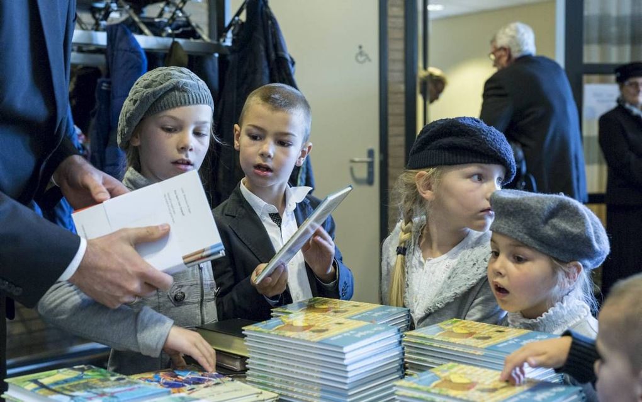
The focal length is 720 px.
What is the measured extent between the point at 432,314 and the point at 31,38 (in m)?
1.15

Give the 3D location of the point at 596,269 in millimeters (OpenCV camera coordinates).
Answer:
(2152, 537, 5617)

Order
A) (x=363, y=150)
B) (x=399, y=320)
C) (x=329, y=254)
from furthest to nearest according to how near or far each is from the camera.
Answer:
1. (x=363, y=150)
2. (x=329, y=254)
3. (x=399, y=320)

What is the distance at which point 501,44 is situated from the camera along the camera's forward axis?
497 centimetres

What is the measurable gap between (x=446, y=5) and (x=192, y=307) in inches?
317

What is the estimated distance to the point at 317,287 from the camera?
2.01m

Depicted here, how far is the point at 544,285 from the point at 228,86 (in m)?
2.39

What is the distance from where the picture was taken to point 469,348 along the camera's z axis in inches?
48.7

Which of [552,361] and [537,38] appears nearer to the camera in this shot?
[552,361]

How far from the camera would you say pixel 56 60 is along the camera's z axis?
1608 mm

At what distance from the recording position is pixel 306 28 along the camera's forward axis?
532 centimetres

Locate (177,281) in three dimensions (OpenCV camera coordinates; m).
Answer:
(-0.36, 0.20, 1.82)

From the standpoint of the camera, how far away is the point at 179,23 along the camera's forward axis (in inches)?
146

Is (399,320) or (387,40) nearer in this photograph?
(399,320)

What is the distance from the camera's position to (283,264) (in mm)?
1683

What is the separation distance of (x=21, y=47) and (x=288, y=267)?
3.06ft

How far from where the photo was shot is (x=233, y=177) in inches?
140

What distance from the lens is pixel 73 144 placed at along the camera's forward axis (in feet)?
6.09

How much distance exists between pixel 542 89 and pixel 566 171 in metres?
0.56

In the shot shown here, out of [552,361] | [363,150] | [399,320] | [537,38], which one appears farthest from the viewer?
[537,38]

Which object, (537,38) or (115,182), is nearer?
(115,182)

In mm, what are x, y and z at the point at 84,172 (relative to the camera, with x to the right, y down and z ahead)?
(-557, -66, 1697)

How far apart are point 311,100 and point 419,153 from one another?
3.37 meters
